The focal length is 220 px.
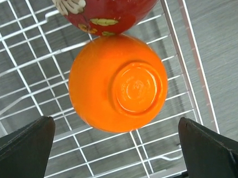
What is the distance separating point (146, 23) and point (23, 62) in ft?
0.607

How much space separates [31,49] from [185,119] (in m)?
0.230

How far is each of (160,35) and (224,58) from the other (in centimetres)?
10.5

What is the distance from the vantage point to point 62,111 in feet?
1.031

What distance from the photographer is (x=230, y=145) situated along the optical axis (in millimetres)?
92

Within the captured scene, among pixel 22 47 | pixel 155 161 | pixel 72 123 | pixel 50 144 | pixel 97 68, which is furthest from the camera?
pixel 155 161

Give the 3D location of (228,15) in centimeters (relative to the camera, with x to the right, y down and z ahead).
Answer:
(15.6, -10.5, 30.7)

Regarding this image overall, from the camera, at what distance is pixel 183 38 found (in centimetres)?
31.4

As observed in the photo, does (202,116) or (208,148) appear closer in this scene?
(208,148)

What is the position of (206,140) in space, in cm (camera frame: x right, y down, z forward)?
(4.2, 2.5, 10.3)

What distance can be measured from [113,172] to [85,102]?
19.6cm

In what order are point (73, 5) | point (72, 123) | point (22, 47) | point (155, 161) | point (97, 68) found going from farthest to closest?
point (155, 161) → point (72, 123) → point (22, 47) → point (97, 68) → point (73, 5)

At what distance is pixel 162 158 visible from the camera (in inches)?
14.18

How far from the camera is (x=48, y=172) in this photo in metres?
0.360

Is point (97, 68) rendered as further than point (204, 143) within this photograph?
Yes

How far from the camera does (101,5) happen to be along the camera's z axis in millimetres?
179

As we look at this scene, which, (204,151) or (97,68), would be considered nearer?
(204,151)

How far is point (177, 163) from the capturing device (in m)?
0.364

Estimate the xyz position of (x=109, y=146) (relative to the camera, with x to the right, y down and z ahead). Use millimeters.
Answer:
(-16, 95, 352)

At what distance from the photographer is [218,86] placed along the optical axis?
33.4 centimetres

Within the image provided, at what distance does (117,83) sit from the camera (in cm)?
20.2

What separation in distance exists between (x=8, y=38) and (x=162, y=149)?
0.283 metres

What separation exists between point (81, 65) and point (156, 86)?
3.08 inches
